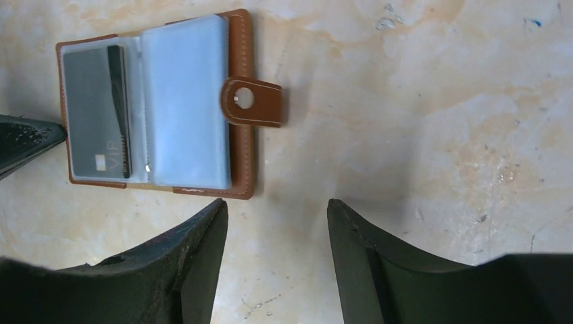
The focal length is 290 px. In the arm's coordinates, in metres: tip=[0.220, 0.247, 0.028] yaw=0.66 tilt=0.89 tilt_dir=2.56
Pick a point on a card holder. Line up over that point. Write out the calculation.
Card holder: pixel (249, 102)
Going straight down, the gripper lands at: (290, 199)
Gap right in the image ≈ -0.011 m
Gap up in the image ≈ 0.050 m
Image right, in the arm's axes = (cos(yaw), sin(yaw)) = (cos(0.66), sin(0.66)) = (0.790, 0.613)
Image up, in the arm's axes = (-sin(yaw), cos(yaw)) = (-0.613, 0.790)
Move = gap right × image right + gap up × image up = -0.011 × (0.790, 0.613) + 0.050 × (-0.613, 0.790) = (-0.039, 0.033) m
Goal = tip + move = (0.220, 0.247) + (-0.039, 0.033) = (0.181, 0.280) m
Length of the move = √((-0.039)² + 0.033²) = 0.051 m
Lined up already (within 0.02 m)? 0.051 ≥ 0.02, so no
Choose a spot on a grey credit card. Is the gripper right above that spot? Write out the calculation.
Grey credit card: pixel (94, 67)
Going straight down, the gripper lands at: (290, 199)
Gap right in the image ≈ -0.132 m
Gap up in the image ≈ 0.082 m
Image right, in the arm's axes = (cos(yaw), sin(yaw)) = (cos(0.66), sin(0.66)) = (0.790, 0.613)
Image up, in the arm's axes = (-sin(yaw), cos(yaw)) = (-0.613, 0.790)
Move = gap right × image right + gap up × image up = -0.132 × (0.790, 0.613) + 0.082 × (-0.613, 0.790) = (-0.155, -0.016) m
Goal = tip + move = (0.220, 0.247) + (-0.155, -0.016) = (0.065, 0.231) m
Length of the move = √((-0.155)² + (-0.016)²) = 0.156 m
Lined up (within 0.02 m)? 0.156 ≥ 0.02, so no
